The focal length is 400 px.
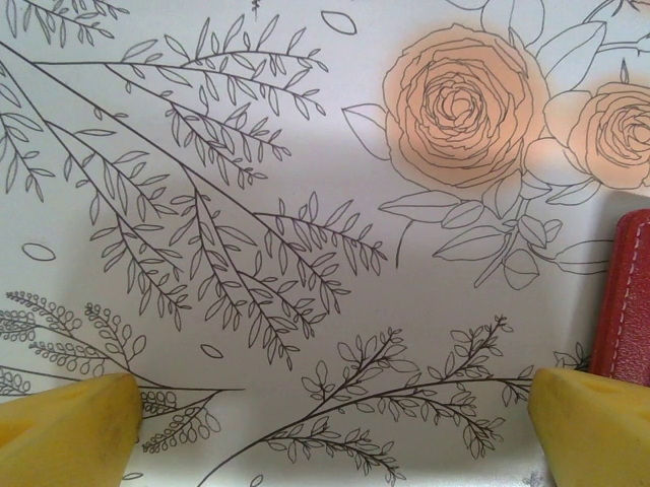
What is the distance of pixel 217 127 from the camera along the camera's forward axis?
0.094m

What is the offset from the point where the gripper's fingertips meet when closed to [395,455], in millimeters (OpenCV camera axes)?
(15, 18, 3)

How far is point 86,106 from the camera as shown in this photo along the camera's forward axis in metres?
0.093

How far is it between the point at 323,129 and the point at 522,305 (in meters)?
0.065

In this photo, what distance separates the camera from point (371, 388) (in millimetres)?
96

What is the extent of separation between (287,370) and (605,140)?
9.6 cm

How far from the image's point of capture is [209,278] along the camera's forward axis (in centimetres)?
9.5

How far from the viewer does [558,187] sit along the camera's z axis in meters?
0.096

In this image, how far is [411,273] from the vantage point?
0.096 m

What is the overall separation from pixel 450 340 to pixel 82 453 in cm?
8.1

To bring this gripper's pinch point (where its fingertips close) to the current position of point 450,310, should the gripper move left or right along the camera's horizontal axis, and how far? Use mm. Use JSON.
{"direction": "right", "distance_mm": 28}

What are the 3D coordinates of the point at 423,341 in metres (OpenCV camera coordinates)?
(0.023, 0.024, 0.096)

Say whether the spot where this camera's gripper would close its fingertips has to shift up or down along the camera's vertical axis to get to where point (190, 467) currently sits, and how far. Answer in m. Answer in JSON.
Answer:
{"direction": "down", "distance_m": 0.020}

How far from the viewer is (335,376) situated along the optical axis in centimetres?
9.6

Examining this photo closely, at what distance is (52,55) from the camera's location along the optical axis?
9.2 cm

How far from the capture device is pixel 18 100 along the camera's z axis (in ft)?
0.303

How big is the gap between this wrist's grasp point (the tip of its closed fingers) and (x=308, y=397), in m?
0.008

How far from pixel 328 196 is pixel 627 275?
0.235 feet

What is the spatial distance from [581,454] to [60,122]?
13.4cm

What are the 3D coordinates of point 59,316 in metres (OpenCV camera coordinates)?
(-0.065, 0.017, 0.094)

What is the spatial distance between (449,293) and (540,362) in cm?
2.9

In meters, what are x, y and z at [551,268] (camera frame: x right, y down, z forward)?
(0.055, 0.006, 0.097)
